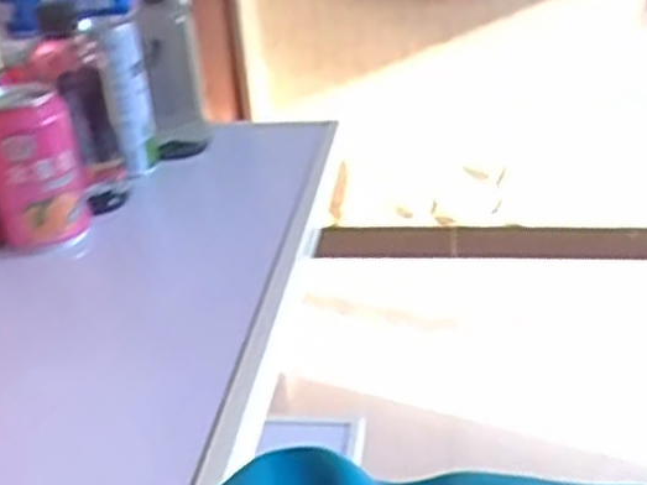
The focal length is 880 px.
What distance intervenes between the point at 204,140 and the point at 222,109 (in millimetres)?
1984

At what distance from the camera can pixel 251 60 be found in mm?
2910

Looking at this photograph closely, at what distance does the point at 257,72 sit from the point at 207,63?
0.257 meters

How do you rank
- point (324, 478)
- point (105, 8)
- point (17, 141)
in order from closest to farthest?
point (324, 478)
point (17, 141)
point (105, 8)

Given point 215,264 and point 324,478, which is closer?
point 324,478

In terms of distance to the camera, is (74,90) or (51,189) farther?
(74,90)

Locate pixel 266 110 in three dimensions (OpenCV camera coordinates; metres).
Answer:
(-0.189, -0.438, 2.945)

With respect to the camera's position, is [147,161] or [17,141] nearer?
[17,141]

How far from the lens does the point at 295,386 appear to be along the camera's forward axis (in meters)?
2.728

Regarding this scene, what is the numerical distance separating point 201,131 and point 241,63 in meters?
2.064

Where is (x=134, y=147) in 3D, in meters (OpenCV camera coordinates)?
(-0.169, -0.084, 0.794)

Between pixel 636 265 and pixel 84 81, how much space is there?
2196mm

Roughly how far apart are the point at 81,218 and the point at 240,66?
7.198ft

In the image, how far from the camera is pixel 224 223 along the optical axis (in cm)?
95.6

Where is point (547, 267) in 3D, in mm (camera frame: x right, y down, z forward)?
(713, 81, 2797)

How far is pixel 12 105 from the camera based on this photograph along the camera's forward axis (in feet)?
2.108

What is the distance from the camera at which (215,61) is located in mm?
2695

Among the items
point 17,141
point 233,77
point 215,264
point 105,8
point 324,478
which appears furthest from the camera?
point 233,77

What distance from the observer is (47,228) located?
0.666 meters

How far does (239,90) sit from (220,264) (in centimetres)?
194.0

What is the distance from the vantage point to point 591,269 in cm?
271.1

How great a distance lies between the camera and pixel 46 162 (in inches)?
25.52

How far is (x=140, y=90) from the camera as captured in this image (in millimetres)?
784
